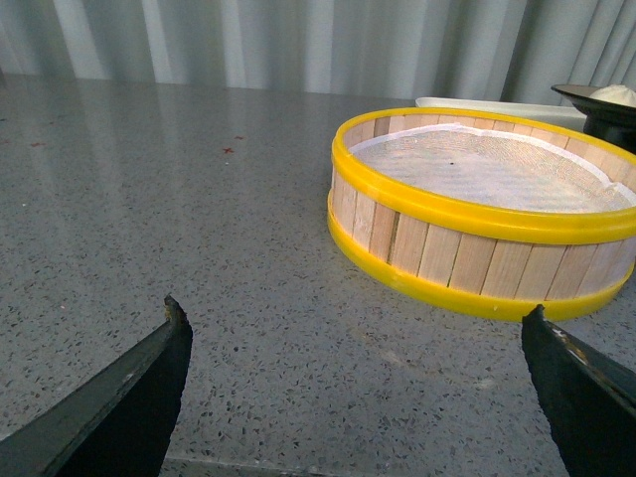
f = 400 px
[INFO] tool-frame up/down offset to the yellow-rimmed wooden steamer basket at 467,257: 4 cm down
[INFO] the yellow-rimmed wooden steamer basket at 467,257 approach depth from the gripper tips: 10 cm
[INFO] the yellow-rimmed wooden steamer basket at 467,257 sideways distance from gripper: 7 cm right
